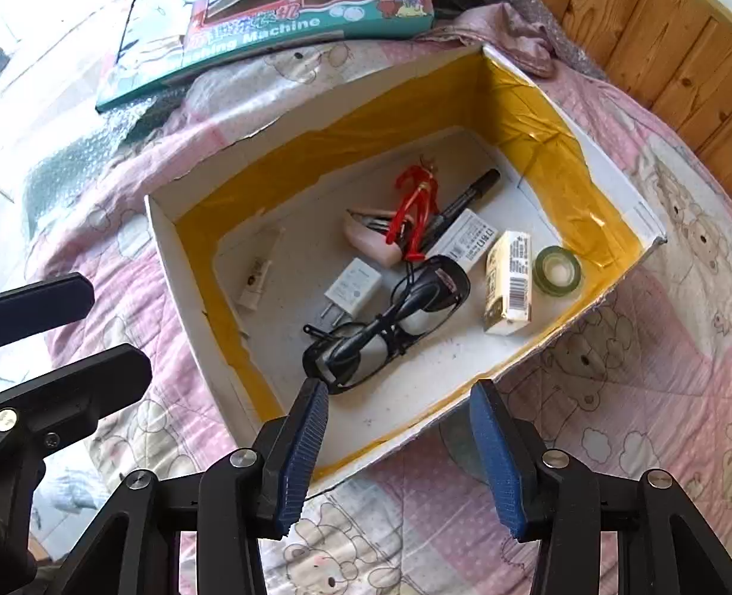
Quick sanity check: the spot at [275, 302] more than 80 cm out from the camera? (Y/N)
N
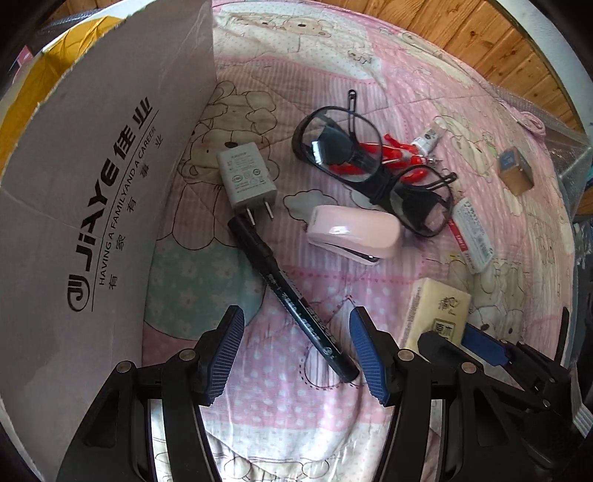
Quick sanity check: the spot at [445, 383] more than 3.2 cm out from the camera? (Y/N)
Y
